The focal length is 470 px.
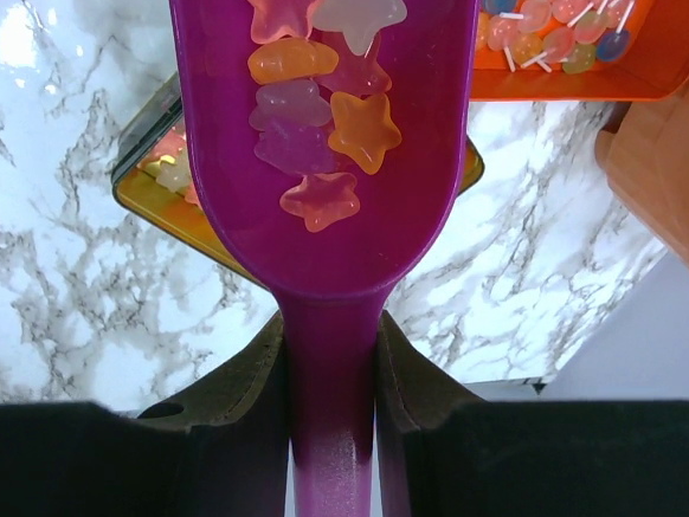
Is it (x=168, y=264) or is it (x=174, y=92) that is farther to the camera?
(x=168, y=264)

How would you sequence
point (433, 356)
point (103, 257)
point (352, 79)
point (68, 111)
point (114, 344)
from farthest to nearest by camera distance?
point (433, 356) > point (114, 344) > point (103, 257) > point (68, 111) > point (352, 79)

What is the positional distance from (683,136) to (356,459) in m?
0.316

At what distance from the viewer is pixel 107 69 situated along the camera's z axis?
259mm

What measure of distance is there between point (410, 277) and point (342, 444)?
13.25 inches

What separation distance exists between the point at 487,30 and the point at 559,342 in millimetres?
463

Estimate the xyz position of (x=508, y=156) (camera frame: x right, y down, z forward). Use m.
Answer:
(0.135, -0.084, 0.378)

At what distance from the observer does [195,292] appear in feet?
1.273

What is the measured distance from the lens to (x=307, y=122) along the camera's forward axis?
0.098 meters

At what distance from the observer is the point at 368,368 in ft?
0.367

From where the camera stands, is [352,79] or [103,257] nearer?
[352,79]

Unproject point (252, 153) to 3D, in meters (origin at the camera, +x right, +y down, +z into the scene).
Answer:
(-0.020, -0.023, 0.099)

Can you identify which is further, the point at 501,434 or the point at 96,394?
the point at 96,394

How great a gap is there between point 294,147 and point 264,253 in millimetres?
24

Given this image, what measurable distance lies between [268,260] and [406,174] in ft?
0.118

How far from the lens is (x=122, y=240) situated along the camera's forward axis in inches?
13.26

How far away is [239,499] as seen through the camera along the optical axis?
7.0cm

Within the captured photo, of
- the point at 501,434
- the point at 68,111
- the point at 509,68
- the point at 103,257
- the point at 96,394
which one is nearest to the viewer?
the point at 501,434

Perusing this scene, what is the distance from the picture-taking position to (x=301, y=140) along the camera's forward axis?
0.099 m

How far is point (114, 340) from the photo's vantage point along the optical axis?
40.0cm

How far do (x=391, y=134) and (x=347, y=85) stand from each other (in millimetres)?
14

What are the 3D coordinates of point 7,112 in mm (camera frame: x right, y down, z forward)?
(-189, -82, 262)

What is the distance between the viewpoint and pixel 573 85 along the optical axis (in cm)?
30.5
